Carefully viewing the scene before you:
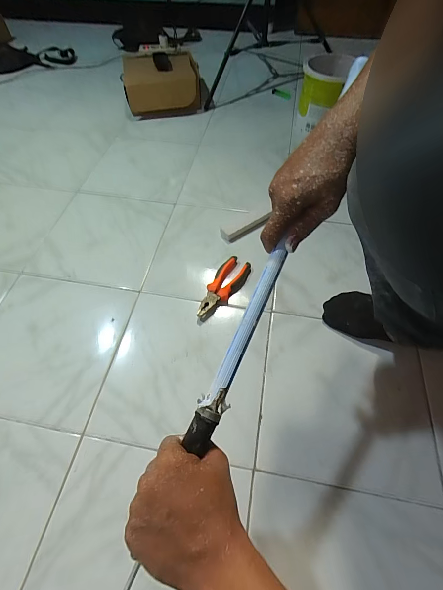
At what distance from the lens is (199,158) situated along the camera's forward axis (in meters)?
0.991

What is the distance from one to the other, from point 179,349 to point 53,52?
70.06 inches

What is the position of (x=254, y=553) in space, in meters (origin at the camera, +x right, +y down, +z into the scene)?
(0.027, 0.212, 0.253)

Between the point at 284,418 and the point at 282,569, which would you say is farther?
the point at 284,418

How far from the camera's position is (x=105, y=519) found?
48.0cm

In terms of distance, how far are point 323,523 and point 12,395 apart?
23.22 inches

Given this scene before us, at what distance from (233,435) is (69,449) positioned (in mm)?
286

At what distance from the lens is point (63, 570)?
45.0 cm

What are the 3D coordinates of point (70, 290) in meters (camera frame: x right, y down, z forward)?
(-0.354, -0.013, 0.708)

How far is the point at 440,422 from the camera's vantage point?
0.542m

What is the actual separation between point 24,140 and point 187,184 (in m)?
0.681

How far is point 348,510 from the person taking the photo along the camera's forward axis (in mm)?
482

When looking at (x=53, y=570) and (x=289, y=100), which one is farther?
(x=289, y=100)

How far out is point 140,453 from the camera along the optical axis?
52.9cm

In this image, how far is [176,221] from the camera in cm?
80.4

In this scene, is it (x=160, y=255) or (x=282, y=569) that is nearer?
(x=282, y=569)

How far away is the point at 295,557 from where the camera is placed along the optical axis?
452mm

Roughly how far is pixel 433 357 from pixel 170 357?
0.528m

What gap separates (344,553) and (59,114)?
1495mm

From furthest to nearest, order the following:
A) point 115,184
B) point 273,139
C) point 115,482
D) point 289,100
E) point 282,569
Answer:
point 289,100 > point 273,139 > point 115,184 > point 115,482 > point 282,569

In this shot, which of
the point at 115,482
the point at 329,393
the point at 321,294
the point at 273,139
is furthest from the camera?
the point at 273,139

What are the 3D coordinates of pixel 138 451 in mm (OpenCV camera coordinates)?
(-143, 270, 531)

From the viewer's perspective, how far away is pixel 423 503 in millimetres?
484
